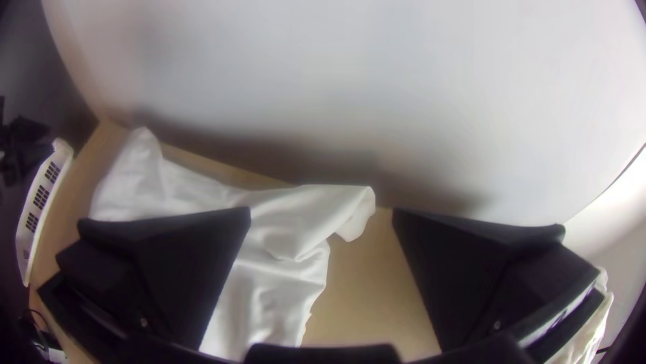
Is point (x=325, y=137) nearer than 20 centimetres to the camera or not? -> No.
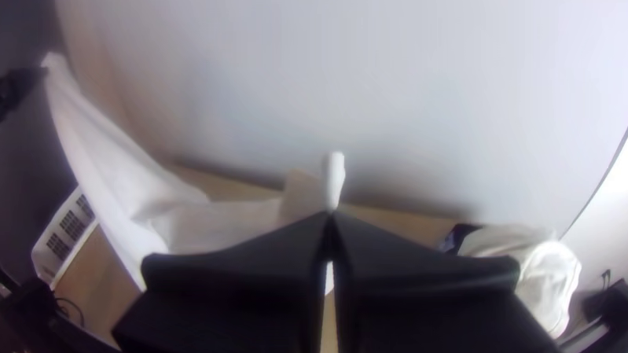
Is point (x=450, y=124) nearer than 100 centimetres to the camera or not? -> Yes.
